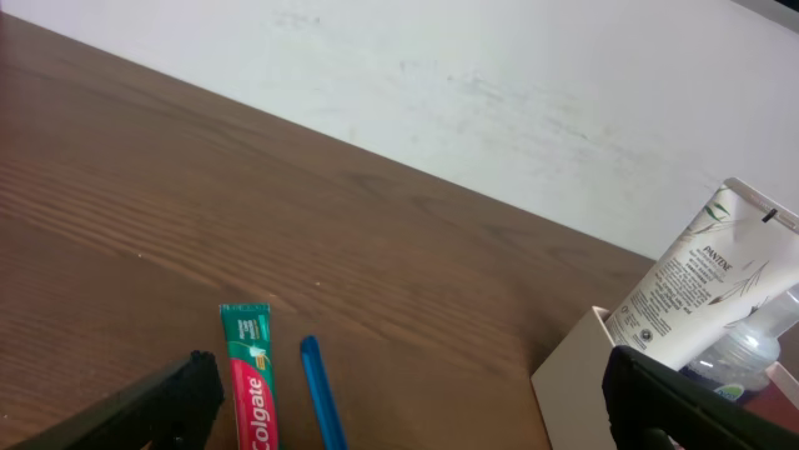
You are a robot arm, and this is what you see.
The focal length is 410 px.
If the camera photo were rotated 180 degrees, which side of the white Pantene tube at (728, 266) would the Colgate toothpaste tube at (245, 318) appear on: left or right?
right
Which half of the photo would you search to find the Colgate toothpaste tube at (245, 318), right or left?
left
